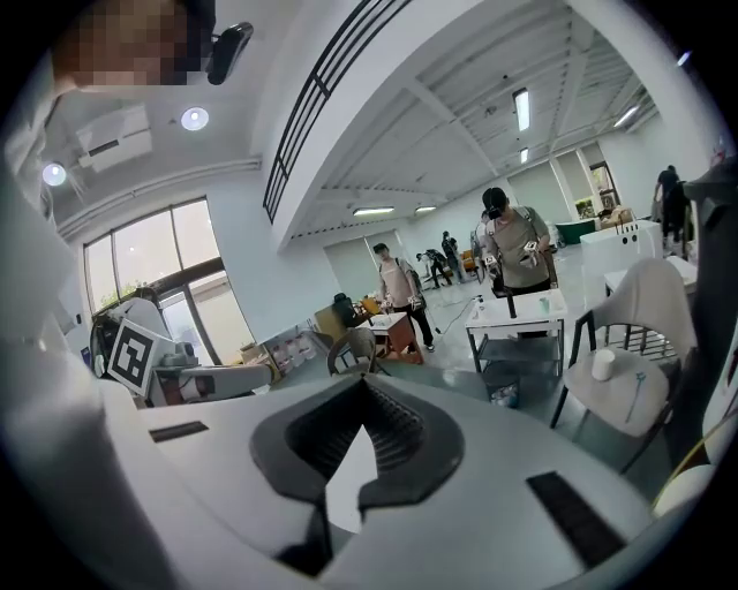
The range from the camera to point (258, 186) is 148.1 in.
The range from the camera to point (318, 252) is 179.4 in.
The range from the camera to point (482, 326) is 43.3 in.
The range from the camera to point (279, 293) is 152.2 in.
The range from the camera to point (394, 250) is 232.6 in.
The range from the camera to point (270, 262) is 150.8 in.
